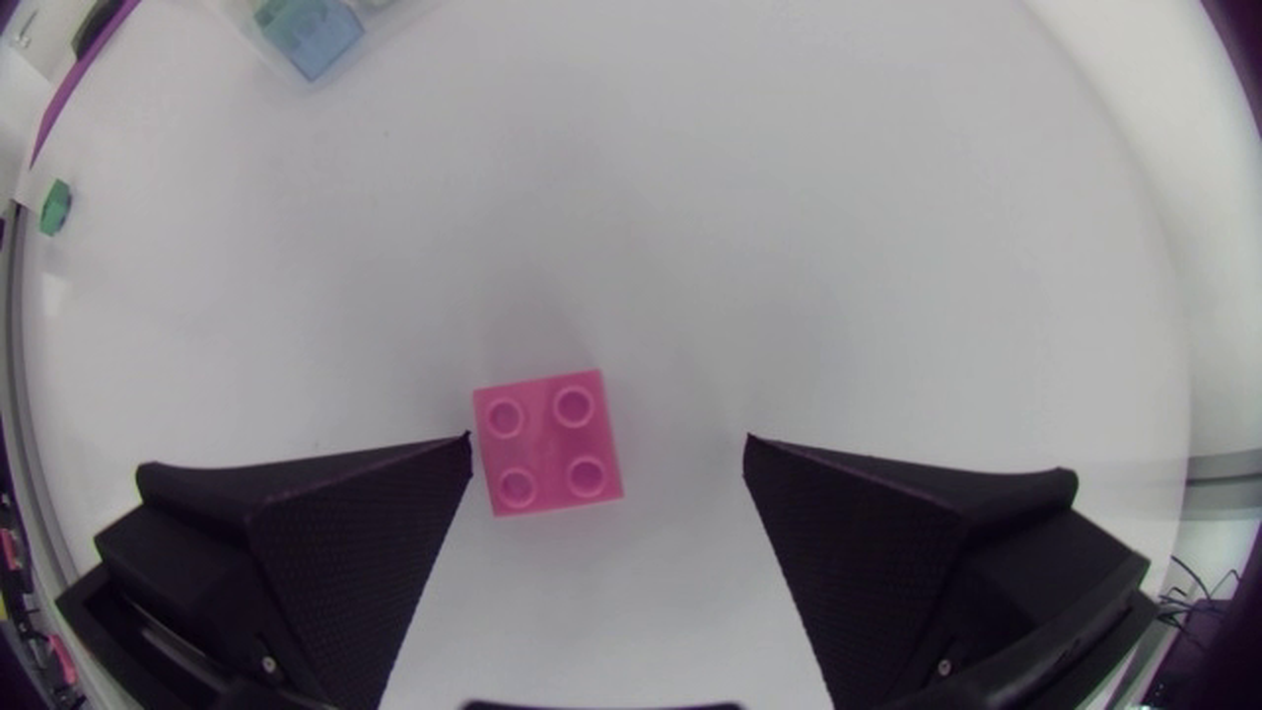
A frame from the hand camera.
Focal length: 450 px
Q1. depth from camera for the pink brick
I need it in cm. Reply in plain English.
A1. 10.1 cm, roughly.

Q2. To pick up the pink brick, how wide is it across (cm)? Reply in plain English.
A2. My estimate is 3.1 cm.

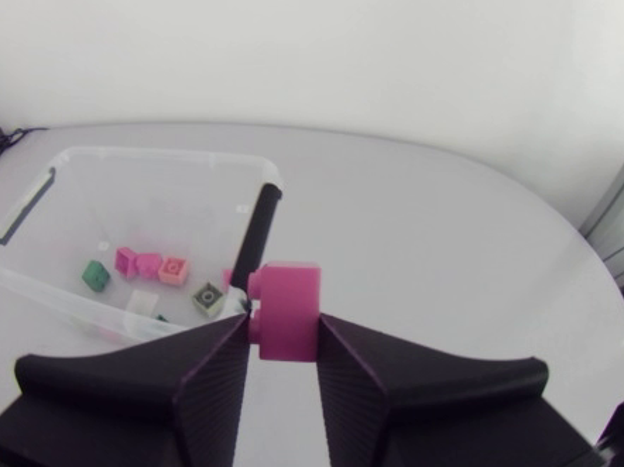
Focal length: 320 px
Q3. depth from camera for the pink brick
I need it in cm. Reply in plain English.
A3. 10.5 cm, roughly.

